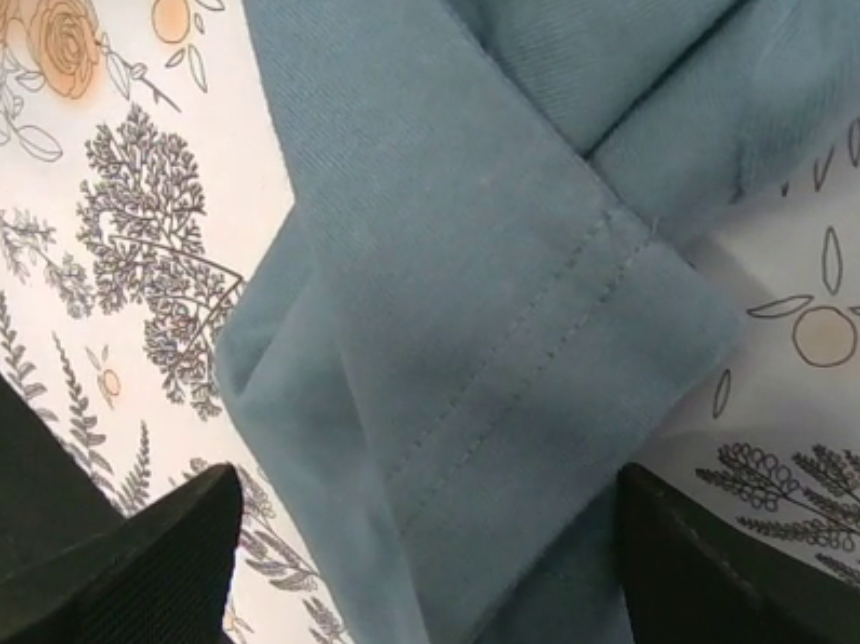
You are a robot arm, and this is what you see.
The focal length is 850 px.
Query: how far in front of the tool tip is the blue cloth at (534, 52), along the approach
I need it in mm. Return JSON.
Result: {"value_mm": 20}
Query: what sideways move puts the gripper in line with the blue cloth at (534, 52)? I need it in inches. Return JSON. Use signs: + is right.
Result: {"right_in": 0.6}
